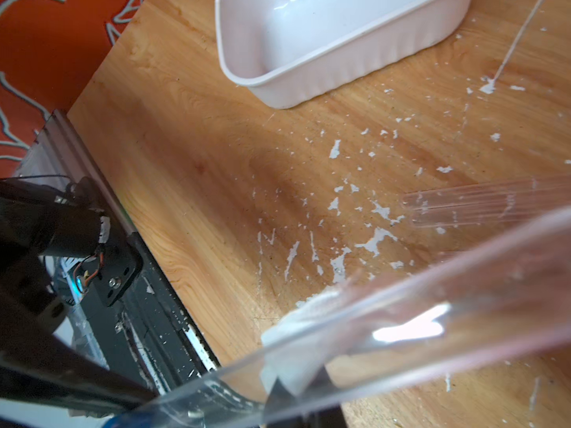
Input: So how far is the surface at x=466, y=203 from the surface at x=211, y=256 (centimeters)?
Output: 26.0 cm
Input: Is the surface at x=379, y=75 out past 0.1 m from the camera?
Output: yes
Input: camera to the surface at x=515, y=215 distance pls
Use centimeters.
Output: 18.9 cm
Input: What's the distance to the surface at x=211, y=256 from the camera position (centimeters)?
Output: 30.9 cm
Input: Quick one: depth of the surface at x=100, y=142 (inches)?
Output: 18.1 in
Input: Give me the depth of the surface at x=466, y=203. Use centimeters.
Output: 20.5 cm
